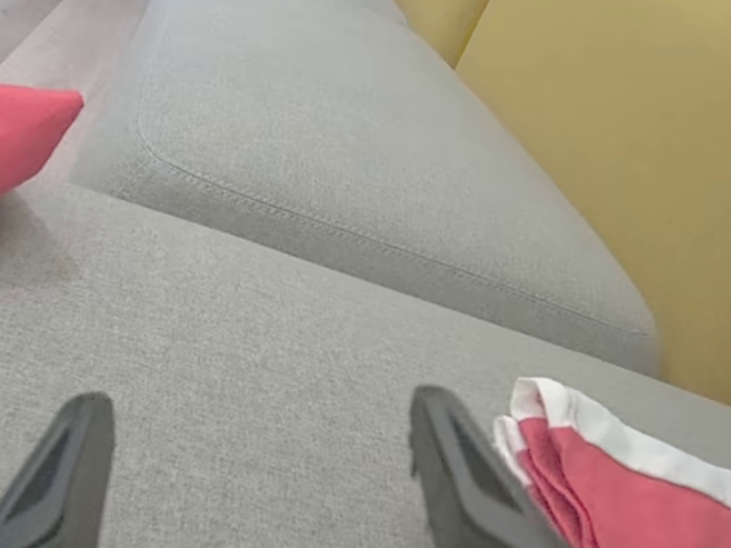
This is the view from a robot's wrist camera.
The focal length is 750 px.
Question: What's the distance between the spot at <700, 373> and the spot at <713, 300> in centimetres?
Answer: around 7.2 centimeters

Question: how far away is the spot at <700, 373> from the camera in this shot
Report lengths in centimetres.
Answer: around 76.7 centimeters

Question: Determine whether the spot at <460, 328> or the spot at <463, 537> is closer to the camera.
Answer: the spot at <463, 537>

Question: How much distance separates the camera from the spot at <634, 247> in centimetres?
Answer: around 91.6 centimeters

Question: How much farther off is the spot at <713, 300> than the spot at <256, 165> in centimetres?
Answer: around 16.2 centimeters

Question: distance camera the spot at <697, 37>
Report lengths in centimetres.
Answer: around 97.5 centimeters

